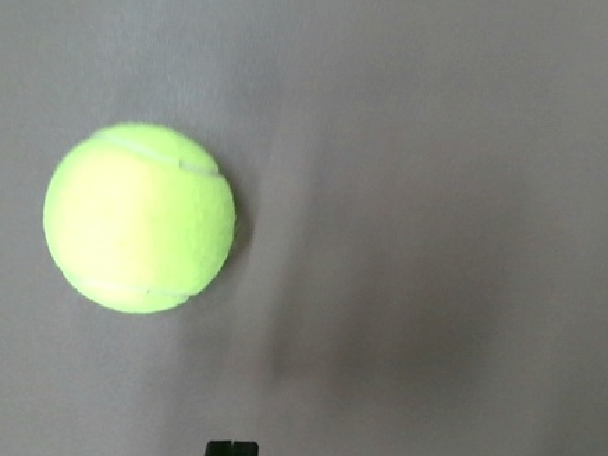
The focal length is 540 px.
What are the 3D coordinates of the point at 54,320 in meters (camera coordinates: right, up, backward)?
(-0.107, -0.040, -0.221)

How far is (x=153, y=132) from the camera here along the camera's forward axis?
0.632 ft

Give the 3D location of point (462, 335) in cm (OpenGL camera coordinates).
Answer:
(6.9, -4.7, -23.8)

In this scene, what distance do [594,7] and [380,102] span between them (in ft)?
0.316

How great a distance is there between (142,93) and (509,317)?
18.3cm

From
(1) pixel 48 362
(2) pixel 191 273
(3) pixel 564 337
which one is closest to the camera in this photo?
(2) pixel 191 273

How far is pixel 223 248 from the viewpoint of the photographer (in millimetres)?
198

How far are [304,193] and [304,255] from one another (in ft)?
0.085

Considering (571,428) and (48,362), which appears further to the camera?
(571,428)

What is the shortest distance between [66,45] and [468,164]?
17.4 centimetres

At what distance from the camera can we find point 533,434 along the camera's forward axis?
242 mm

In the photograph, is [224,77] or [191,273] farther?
[224,77]

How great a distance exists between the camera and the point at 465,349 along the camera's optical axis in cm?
23.8

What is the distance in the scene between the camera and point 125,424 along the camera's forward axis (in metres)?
0.225

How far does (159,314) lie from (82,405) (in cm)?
5.3

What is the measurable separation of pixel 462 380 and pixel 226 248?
4.78 inches

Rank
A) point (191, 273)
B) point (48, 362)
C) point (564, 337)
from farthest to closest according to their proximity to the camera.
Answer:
point (564, 337) > point (48, 362) > point (191, 273)

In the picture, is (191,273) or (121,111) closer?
(191,273)

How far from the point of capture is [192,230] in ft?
0.603

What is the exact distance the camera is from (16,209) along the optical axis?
21.8 cm

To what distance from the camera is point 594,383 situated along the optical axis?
244 mm

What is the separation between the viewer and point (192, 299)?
227 mm

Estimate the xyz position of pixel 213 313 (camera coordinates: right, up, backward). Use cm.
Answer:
(-3.9, -3.7, -22.7)
